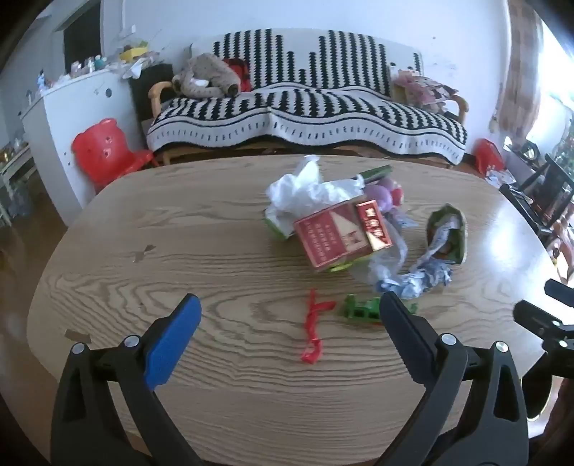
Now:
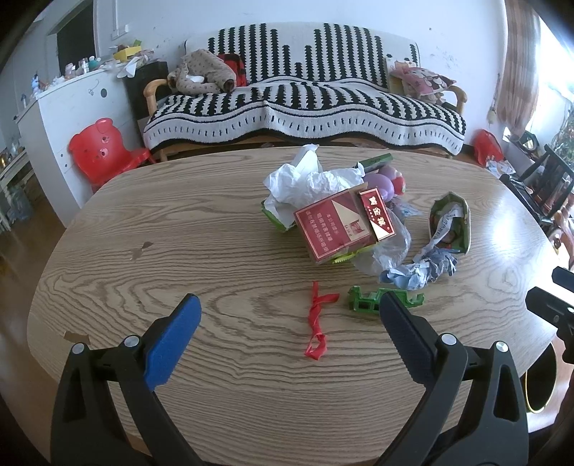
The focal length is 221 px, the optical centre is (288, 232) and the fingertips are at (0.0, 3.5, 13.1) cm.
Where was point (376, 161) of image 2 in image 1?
[375, 172]
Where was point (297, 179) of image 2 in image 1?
[298, 189]
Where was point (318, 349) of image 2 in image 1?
[313, 354]
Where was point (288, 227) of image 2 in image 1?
[288, 236]
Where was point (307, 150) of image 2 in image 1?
[308, 160]
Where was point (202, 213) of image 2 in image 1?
[204, 218]
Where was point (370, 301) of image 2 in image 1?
[365, 309]
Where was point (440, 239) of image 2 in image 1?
[436, 250]
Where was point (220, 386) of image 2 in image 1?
[218, 387]
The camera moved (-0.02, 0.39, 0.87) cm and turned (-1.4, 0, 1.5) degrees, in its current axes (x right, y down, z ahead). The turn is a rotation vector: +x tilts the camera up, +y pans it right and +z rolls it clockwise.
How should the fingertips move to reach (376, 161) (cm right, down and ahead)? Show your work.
Match in image 1: (375, 172)
Lens distortion: small
Corrected for the turn = (375, 172) rotated by (1.4, 0, -1.5) degrees = (374, 164)
Shift in y = 164 − 161 = 3 px, too small to triangulate
Depth by eye ≈ 27.1 cm
Right of the camera ≈ 11.9 cm
Down from the camera ≈ -9.7 cm
From the fingertips = (right, down, depth) − fingertips = (11.9, -9.7, 27.1) − (0.0, 3.5, 13.1) = (11.9, -13.2, 14.0) cm
Between the fingers? no
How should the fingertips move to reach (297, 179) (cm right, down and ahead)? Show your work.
Match in image 1: (298, 189)
Lens distortion: small
Corrected for the turn = (298, 189) rotated by (1.4, 0, -1.5) degrees = (297, 183)
Shift in y = 183 − 179 = 4 px, too small to triangulate
Depth by eye ≈ 25.3 cm
Right of the camera ≈ 1.1 cm
Down from the camera ≈ -6.3 cm
From the fingertips = (right, down, depth) − fingertips = (1.1, -6.3, 25.3) − (0.0, 3.5, 13.1) = (1.1, -9.8, 12.2) cm
Between the fingers? no
